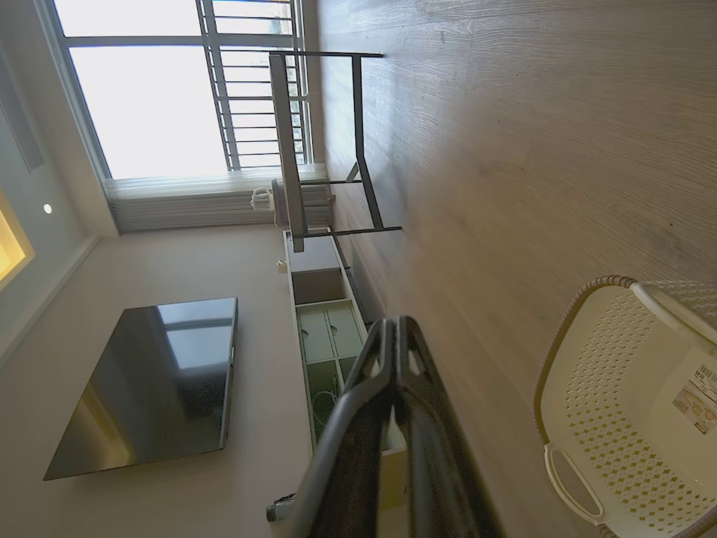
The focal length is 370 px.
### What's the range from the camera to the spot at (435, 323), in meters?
Approx. 1.332 meters.

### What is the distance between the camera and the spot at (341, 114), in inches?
Approx. 109.1 inches.

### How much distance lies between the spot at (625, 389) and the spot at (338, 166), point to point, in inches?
Approx. 110.6 inches.

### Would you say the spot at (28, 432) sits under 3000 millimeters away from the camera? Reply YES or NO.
YES.

